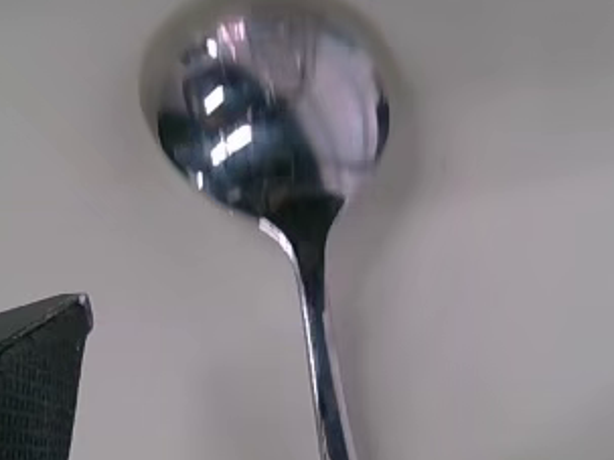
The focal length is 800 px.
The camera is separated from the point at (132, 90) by 5.5 in.
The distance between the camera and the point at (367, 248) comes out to 5.5 in.
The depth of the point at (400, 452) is 4.9 in.
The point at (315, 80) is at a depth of 5.6 in.
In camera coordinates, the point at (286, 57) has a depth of 5.6 in.
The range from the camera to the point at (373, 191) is 5.6 in.
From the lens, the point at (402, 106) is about 5.8 in away.
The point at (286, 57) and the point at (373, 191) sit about 1.1 in from each other.
